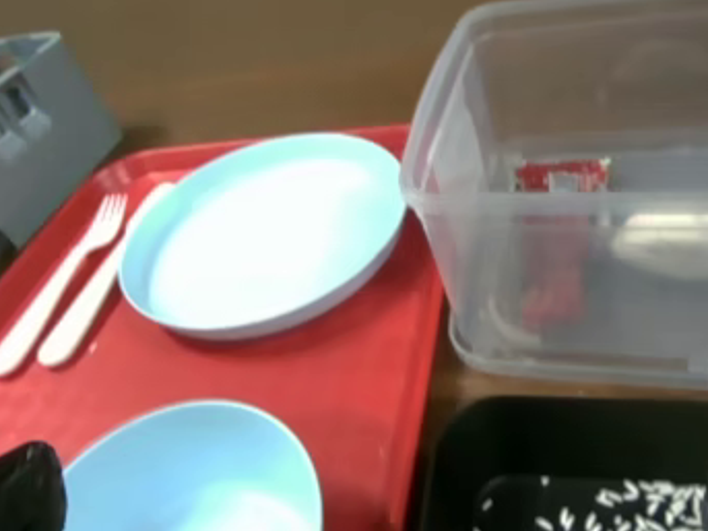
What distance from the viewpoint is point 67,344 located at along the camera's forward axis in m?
0.394

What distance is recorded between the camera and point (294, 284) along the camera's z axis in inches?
15.18

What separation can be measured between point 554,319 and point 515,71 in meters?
0.163

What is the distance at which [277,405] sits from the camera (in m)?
0.328

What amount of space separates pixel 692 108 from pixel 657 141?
0.089 ft

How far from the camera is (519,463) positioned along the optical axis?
0.858 ft

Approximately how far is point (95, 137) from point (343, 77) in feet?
0.716

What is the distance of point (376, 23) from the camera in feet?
1.924

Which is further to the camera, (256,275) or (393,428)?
(256,275)

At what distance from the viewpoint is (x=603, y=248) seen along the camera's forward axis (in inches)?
9.45

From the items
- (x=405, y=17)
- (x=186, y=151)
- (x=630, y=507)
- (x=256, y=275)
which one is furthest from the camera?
(x=405, y=17)

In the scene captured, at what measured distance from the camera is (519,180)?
0.399 meters

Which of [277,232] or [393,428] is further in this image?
[277,232]

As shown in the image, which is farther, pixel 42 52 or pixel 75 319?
pixel 42 52

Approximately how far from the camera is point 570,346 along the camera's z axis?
293mm

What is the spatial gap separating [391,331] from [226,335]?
3.44 inches

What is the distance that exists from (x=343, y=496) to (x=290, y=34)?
17.95 inches

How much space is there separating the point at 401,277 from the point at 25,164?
31.8 centimetres

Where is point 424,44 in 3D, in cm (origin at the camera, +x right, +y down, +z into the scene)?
(6.3, -19.8, 58.8)

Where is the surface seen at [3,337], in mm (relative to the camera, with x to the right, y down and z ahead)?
(-216, 44, 425)

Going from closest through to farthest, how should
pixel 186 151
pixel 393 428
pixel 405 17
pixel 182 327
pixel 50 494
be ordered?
pixel 50 494 → pixel 393 428 → pixel 182 327 → pixel 186 151 → pixel 405 17

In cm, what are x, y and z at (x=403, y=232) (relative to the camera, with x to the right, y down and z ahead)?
(3.0, -2.0, 39.8)

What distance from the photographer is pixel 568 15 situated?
34.8 cm
